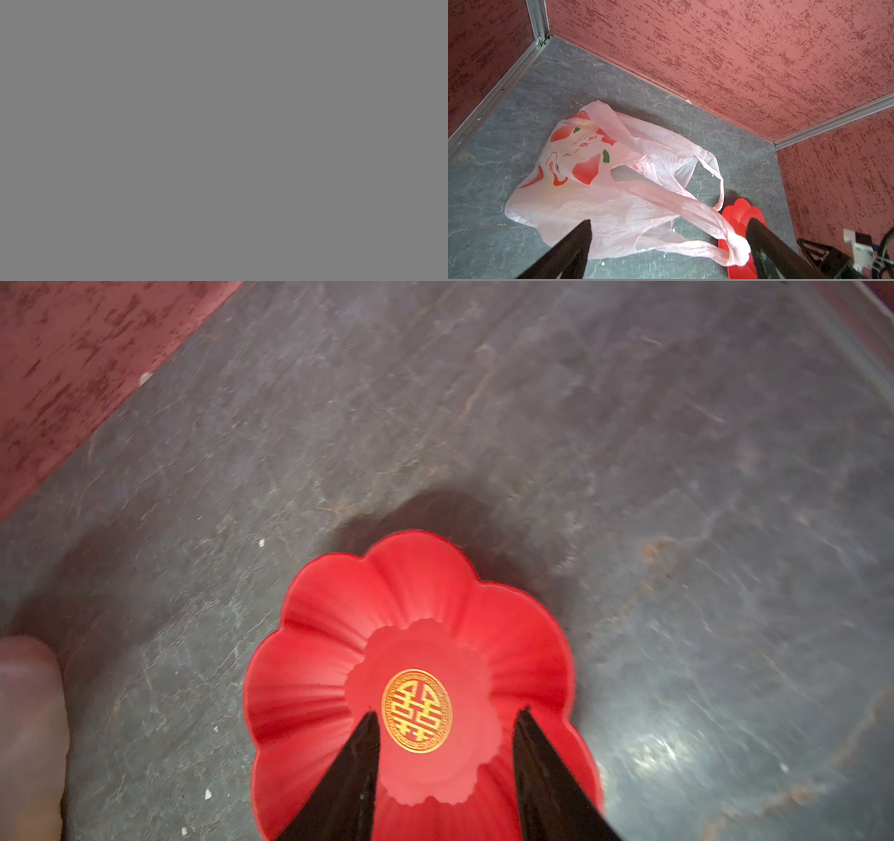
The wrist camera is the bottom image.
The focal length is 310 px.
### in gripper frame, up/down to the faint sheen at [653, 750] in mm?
Down by 111 millimetres.

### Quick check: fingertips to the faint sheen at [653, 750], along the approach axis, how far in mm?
About 64 millimetres.

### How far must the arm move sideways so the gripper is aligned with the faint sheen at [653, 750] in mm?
Right by 138 millimetres.

